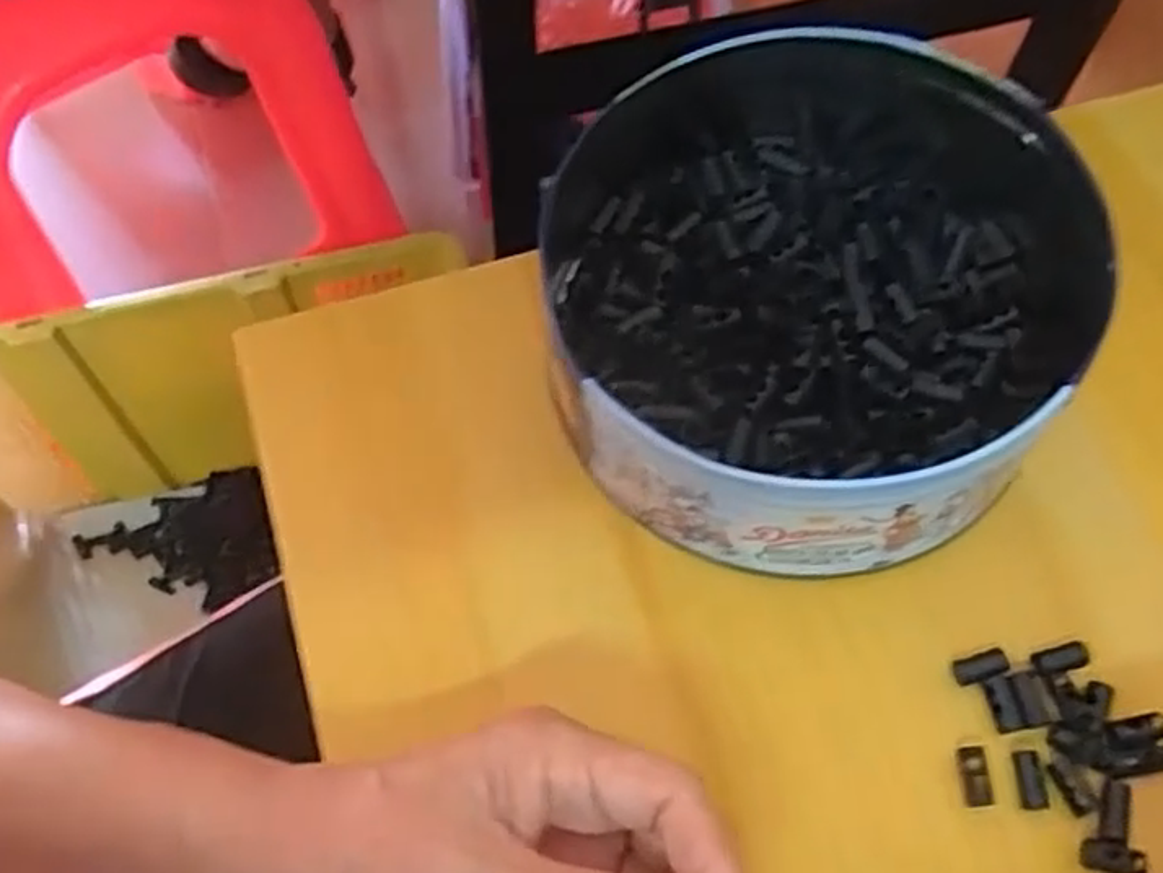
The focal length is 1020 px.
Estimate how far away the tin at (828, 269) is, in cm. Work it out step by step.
Endpoints: (541, 294), (1115, 294)
Actual size ≈ 21.0 cm
Size in pixels = 1115 - 541 = 574 px
Depth = focal length × actual size / size in pixels = 1020 × 21.0 / 574 = 37.3 cm
